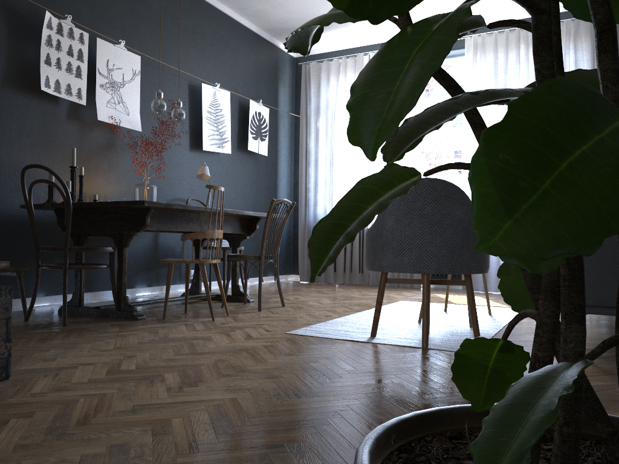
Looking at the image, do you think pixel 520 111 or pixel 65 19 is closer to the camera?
pixel 520 111

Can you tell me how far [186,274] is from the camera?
11.9ft

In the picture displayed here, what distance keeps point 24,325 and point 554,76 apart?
324 centimetres

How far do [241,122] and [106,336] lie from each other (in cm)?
376

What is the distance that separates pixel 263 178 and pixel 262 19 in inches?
70.5

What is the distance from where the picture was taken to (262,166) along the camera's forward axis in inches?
253

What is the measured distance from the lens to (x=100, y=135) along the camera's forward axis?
4315mm

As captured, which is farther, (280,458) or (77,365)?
(77,365)

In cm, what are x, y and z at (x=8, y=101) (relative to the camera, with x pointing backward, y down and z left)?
(-363, -94, 204)

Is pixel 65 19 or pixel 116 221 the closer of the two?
pixel 116 221

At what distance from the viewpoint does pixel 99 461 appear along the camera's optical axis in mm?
1191

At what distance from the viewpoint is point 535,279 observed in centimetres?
52

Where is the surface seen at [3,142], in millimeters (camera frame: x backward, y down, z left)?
(-3608, -662, 2061)

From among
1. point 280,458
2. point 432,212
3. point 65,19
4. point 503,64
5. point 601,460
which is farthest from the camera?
point 503,64

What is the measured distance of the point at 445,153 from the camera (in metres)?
6.35

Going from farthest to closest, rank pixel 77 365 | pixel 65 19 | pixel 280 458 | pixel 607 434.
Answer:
pixel 65 19
pixel 77 365
pixel 280 458
pixel 607 434

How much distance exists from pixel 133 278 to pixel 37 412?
3.21 meters

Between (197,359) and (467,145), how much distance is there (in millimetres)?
4482

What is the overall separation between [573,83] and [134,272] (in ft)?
15.2

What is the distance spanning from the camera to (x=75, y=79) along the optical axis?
13.1 ft

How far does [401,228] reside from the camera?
260 cm

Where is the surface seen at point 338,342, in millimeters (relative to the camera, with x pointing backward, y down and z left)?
(-2678, 508, -143)

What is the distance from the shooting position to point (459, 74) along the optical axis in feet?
20.6
